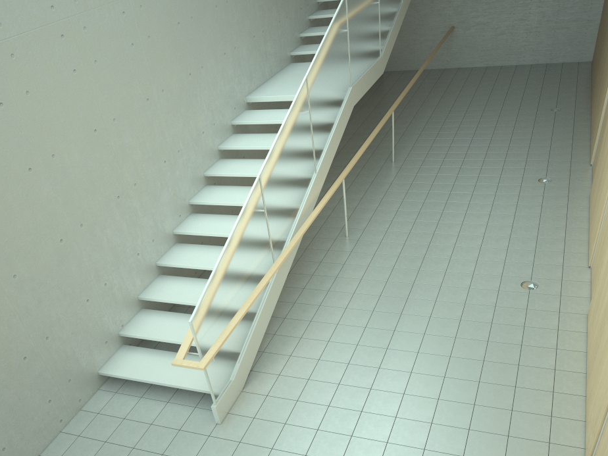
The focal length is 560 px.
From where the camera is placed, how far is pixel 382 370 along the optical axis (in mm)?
5458

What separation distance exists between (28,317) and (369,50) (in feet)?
19.9

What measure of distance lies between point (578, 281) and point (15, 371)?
19.4ft

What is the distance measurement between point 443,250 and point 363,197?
209 cm

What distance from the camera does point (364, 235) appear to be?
8.08 meters

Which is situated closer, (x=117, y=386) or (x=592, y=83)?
(x=117, y=386)

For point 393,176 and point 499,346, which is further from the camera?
point 393,176

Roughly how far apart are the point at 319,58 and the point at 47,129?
3145mm

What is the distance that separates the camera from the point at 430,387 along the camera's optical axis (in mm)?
5154

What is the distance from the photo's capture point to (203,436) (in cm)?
489

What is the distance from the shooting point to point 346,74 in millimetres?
8015

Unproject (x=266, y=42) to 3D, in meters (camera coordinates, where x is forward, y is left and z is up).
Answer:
(9.37, 0.56, 2.59)

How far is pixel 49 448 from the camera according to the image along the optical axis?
16.3 feet

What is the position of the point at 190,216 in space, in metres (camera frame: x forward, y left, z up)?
(7.37, 1.43, 0.13)

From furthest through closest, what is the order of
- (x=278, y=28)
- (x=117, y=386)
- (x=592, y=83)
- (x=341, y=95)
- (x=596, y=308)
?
(x=592, y=83), (x=278, y=28), (x=341, y=95), (x=117, y=386), (x=596, y=308)

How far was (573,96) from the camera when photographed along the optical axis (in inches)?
478

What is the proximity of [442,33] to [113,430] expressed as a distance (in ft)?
41.6

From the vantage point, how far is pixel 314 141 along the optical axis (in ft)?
23.1

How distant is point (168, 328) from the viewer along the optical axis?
6.01m

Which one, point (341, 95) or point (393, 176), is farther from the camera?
point (393, 176)

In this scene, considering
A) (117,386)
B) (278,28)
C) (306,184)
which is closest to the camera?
(117,386)

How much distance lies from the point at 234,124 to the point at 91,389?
14.0ft

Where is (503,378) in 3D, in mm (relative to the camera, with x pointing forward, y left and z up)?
(5158, -1895, -1374)
